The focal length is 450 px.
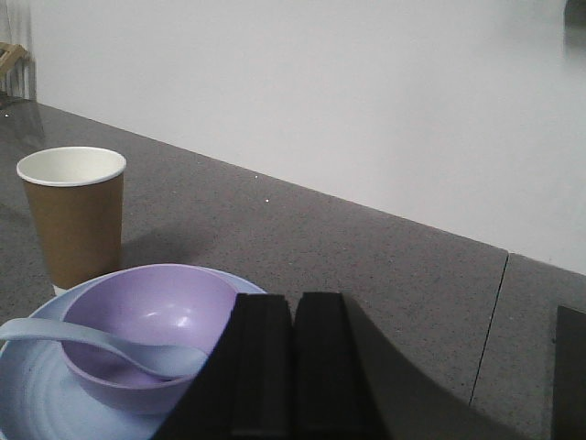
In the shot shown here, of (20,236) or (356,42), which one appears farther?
(356,42)

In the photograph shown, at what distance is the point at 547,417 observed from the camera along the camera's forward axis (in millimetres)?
372

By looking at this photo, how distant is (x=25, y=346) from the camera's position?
0.354 m

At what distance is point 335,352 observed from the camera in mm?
92

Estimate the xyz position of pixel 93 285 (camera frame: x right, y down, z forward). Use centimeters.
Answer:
(-16.1, 6.3, 36.4)

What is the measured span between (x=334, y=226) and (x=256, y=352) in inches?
21.66

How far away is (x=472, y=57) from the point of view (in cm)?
56.7

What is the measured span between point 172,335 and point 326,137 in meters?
0.404

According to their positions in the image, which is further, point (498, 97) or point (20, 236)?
point (498, 97)

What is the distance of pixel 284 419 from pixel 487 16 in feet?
1.919

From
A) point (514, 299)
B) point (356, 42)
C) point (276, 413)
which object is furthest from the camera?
point (356, 42)

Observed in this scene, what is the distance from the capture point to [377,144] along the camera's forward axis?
0.664m

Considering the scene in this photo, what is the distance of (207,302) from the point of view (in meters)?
0.395

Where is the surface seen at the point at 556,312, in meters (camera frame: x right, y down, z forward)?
(0.288, 0.117, 0.508)

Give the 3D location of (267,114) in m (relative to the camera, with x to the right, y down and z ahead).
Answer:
(-0.045, -0.150, 0.740)

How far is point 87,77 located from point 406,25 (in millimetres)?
651

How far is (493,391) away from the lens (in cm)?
39.1

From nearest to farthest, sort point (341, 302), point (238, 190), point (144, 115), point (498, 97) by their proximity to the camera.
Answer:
point (341, 302) < point (498, 97) < point (238, 190) < point (144, 115)

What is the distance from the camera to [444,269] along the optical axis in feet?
1.836

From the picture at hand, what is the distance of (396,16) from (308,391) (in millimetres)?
599

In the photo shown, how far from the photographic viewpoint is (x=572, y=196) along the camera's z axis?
564 millimetres

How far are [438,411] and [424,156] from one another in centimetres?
59.6

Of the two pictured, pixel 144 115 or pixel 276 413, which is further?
pixel 144 115
